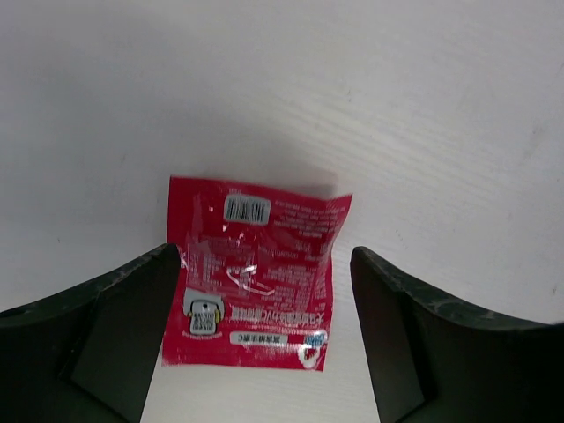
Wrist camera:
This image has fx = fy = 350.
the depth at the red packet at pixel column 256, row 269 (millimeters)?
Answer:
169 mm.
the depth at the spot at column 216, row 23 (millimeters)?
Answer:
143 mm.
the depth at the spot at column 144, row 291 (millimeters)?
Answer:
115 mm.
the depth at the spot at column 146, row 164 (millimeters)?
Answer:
157 mm.
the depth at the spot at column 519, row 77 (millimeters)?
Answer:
163 mm.
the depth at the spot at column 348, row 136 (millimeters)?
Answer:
163 mm.
